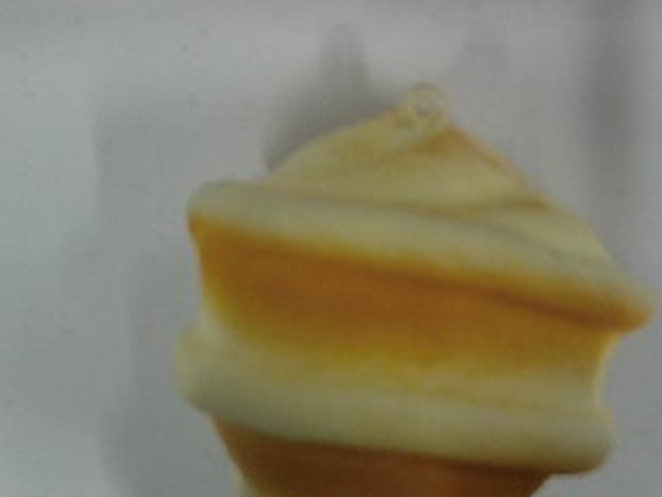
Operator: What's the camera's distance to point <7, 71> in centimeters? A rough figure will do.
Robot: It's 14 centimeters away.
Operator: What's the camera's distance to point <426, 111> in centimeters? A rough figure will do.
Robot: It's 12 centimeters away.
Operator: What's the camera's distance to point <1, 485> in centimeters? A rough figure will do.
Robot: It's 17 centimeters away.
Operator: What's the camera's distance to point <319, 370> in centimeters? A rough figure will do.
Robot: It's 11 centimeters away.
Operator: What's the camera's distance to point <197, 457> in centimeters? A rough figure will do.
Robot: It's 16 centimeters away.
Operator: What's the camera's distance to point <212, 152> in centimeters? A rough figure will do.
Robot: It's 14 centimeters away.
